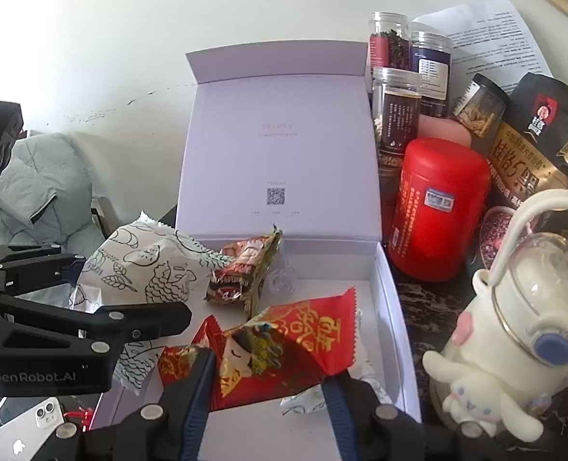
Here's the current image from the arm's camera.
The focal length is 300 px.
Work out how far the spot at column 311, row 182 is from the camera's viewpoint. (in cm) About 31.5cm from the camera.
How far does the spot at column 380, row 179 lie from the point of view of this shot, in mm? It's 339mm away.
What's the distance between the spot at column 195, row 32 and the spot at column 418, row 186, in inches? About 19.1in.
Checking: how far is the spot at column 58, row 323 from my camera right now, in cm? It's roughly 8.9cm from the lens.
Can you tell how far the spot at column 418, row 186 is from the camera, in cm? 27.9cm or so.
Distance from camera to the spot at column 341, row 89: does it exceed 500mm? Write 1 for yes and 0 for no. 0
